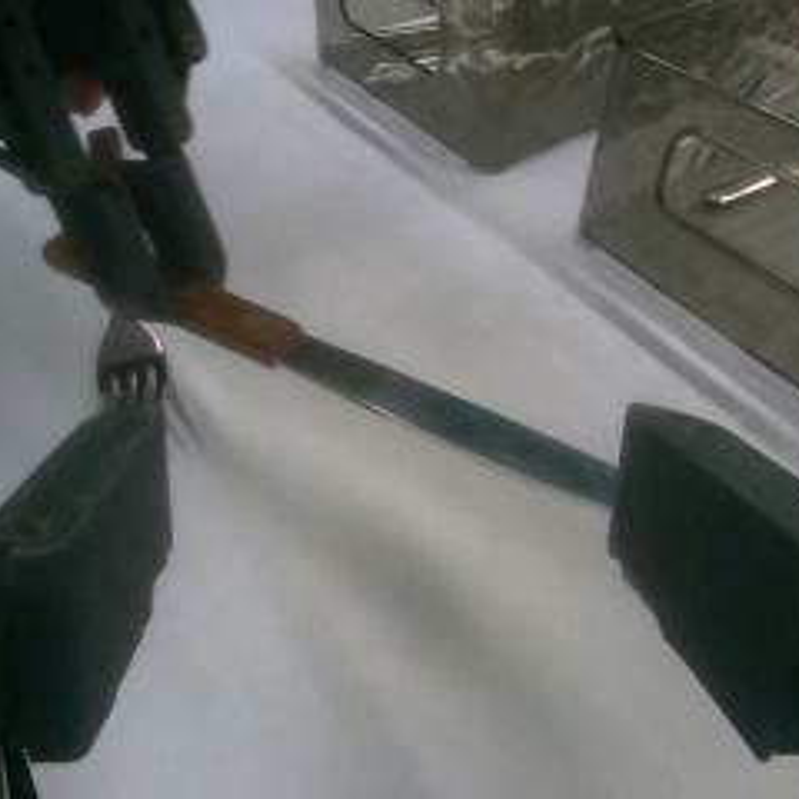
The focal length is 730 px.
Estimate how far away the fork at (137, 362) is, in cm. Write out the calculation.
Physical size: about 2.4 cm
Opposite edges: (98, 362), (164, 362)
Apparent size = 164 - 98 = 66 px
Depth = focal length * physical size / apparent size = 730 * 2.4 / 66 = 26.5 cm
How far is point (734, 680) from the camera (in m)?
0.077
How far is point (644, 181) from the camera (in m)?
0.245
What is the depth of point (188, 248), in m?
0.204
